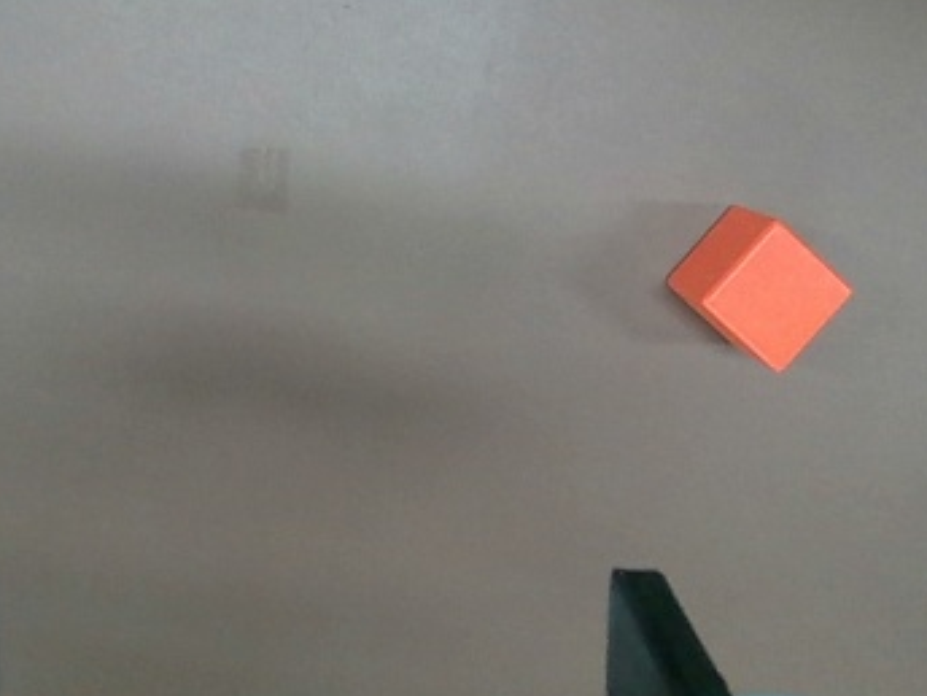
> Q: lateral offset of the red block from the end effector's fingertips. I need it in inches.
6.9 to the right
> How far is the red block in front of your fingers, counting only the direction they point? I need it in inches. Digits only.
11.4
